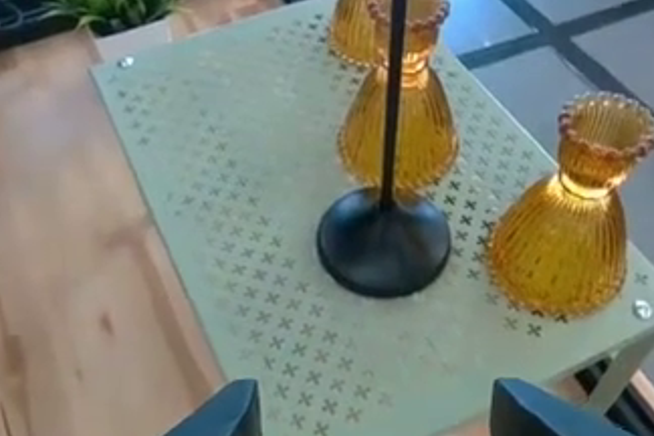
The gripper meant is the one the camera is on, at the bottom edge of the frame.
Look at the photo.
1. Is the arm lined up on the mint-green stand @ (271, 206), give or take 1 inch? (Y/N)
N
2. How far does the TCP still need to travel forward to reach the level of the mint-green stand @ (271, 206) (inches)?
10.2
